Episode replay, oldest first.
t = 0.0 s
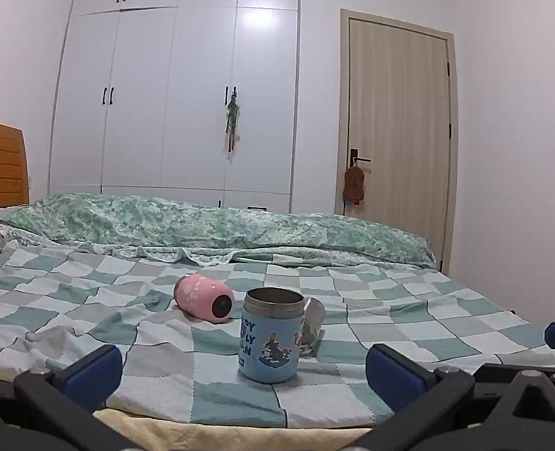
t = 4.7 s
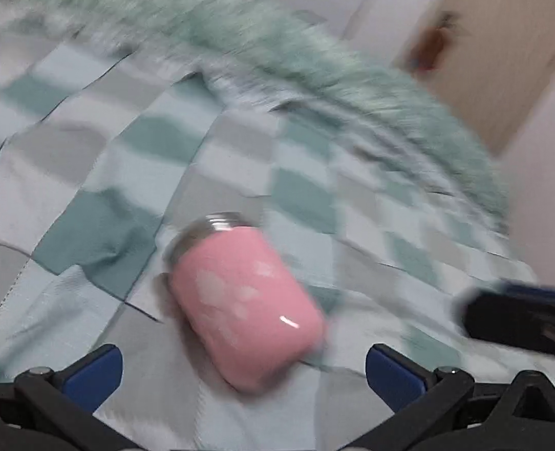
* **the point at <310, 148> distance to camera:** 0.63 m
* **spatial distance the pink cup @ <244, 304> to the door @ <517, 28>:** 2.23 m
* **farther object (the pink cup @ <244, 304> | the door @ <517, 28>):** the door
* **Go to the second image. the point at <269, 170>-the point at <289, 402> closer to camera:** the point at <289, 402>
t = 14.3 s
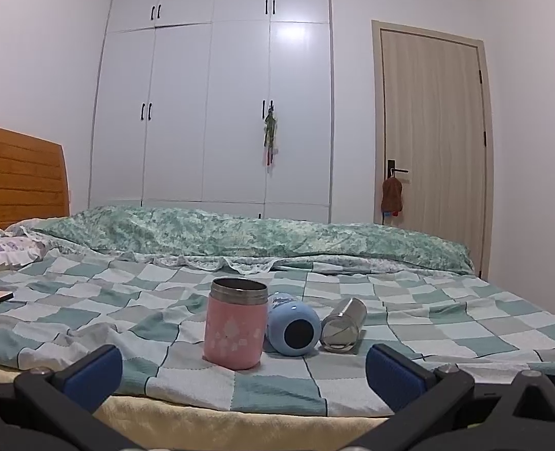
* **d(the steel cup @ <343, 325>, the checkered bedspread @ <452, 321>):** 0.31 m
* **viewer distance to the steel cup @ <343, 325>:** 0.56 m
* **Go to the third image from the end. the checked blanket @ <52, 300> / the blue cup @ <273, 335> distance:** 0.52 m
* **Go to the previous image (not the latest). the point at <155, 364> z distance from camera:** 0.23 m
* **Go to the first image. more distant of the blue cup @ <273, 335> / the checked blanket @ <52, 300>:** the checked blanket
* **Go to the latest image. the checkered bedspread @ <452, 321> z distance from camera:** 0.71 m
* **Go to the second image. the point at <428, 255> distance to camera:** 0.58 m
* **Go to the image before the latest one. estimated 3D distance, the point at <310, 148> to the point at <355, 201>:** 0.12 m
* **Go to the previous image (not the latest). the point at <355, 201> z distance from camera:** 0.57 m
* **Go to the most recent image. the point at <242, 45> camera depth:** 2.46 m
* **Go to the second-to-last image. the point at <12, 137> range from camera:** 0.32 m
